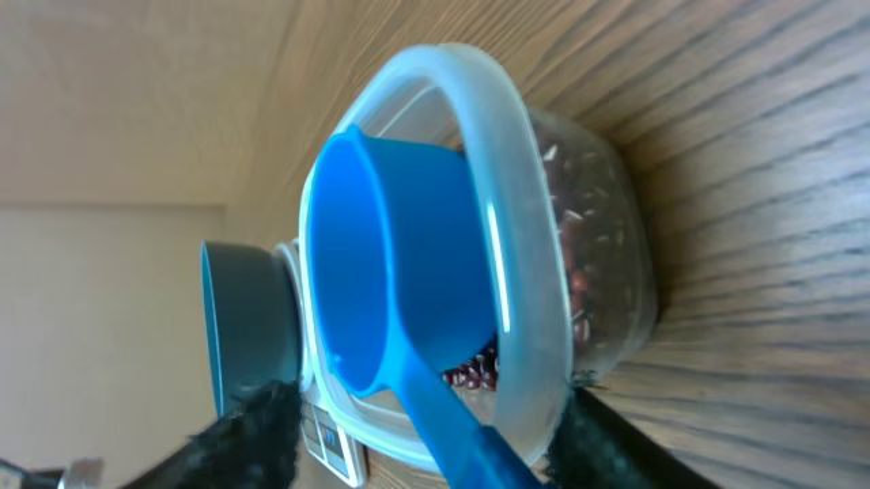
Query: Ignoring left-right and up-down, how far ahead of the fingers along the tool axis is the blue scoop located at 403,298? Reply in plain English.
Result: Depth-wise, along the approach, the blue scoop located at 403,298 lies in front of the fingers by 23 mm.
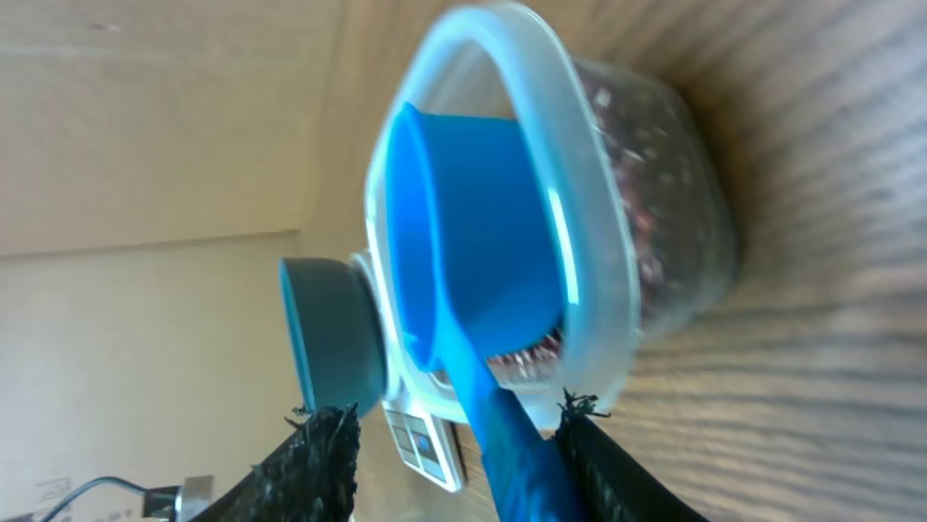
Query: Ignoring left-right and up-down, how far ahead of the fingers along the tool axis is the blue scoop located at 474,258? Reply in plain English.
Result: Depth-wise, along the approach, the blue scoop located at 474,258 lies in front of the fingers by 43 mm.
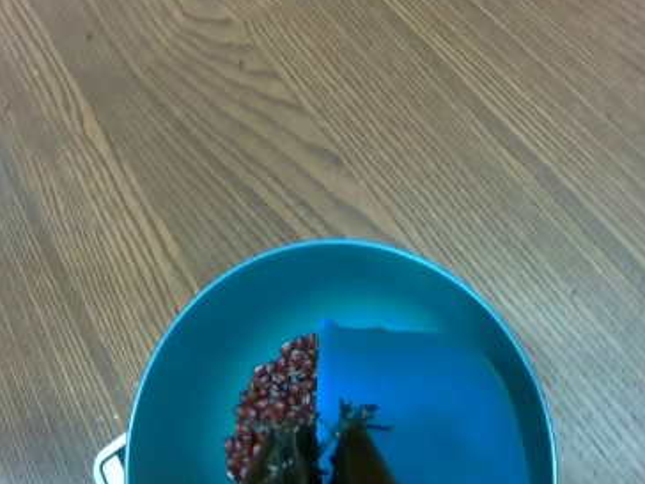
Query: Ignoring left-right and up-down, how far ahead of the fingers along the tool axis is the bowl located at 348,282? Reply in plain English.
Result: Depth-wise, along the approach, the bowl located at 348,282 lies in front of the fingers by 163 mm.
